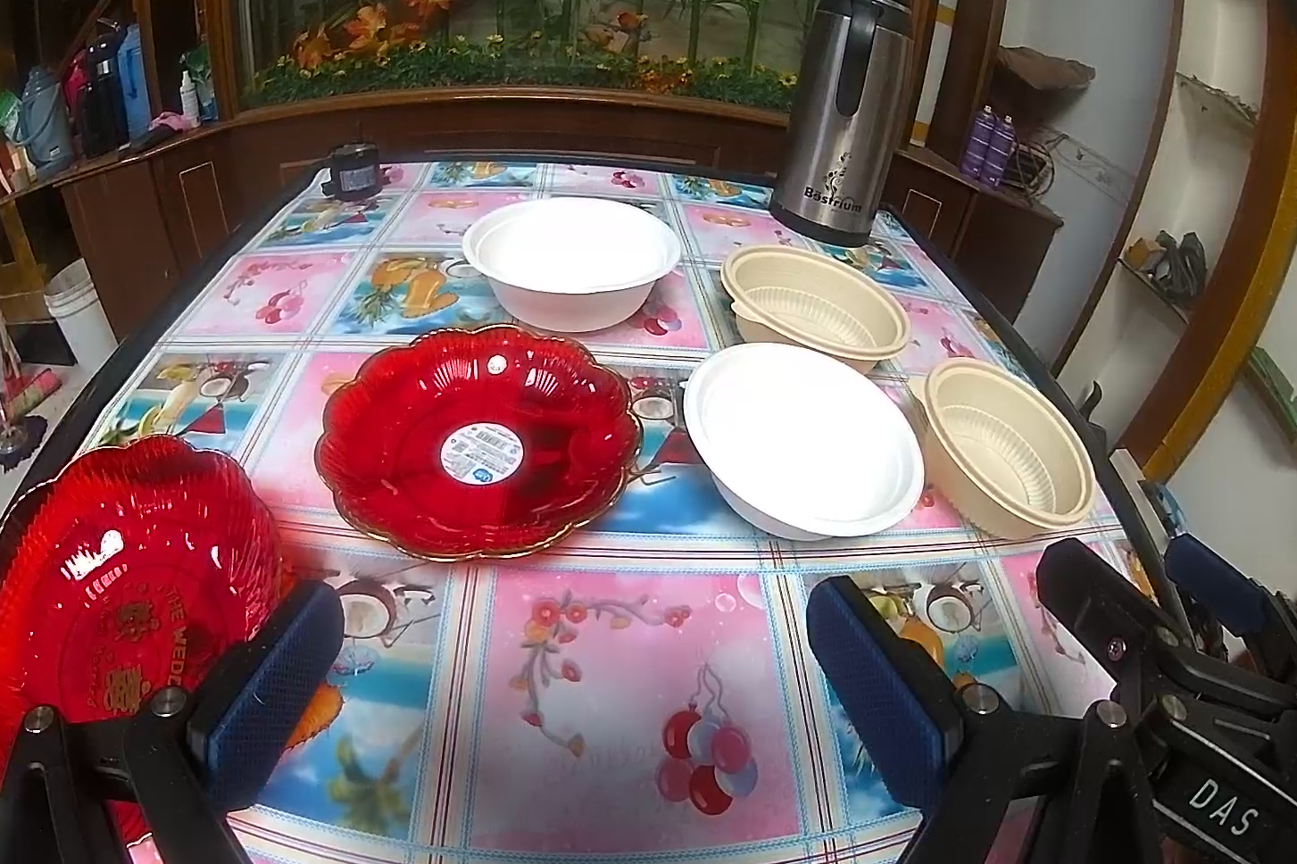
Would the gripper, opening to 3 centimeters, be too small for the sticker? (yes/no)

yes

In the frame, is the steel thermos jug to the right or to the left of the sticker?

right

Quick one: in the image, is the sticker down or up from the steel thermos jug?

down

